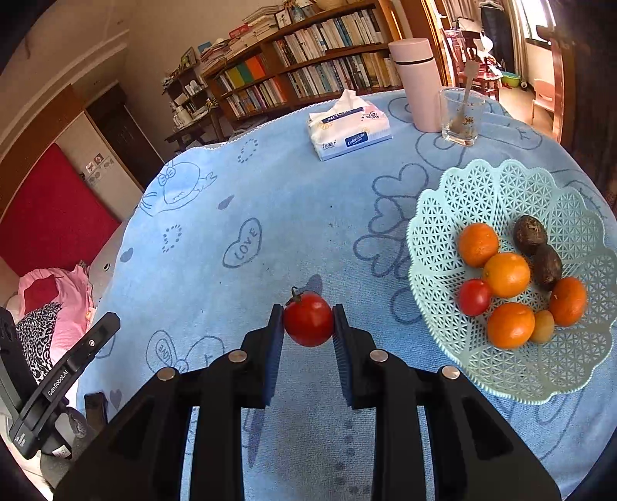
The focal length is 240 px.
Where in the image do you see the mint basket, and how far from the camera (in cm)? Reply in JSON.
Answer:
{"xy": [455, 216], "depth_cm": 18.7}

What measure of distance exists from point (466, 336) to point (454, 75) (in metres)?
2.977

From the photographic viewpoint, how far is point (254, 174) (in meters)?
0.419

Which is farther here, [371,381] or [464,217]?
[464,217]

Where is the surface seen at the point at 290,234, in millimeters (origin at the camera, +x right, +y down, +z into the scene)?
(-19, -23, 291)

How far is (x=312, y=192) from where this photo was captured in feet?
1.049

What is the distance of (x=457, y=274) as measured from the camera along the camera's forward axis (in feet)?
0.577

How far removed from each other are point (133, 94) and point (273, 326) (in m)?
4.954

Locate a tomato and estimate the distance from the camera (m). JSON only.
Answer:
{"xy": [308, 323], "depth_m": 0.111}

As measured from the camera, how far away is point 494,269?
137mm

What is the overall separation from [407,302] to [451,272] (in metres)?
0.047

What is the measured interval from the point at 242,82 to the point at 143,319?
1.955m

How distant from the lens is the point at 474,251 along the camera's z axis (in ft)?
0.525

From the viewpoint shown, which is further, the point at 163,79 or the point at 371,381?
the point at 163,79

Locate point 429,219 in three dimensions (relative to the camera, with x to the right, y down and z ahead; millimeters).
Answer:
(104, -28, 179)

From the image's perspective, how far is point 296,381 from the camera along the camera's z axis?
0.594ft

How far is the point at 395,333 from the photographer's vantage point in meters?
0.175

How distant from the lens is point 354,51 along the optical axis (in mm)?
897

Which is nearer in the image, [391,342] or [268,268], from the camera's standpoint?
[391,342]
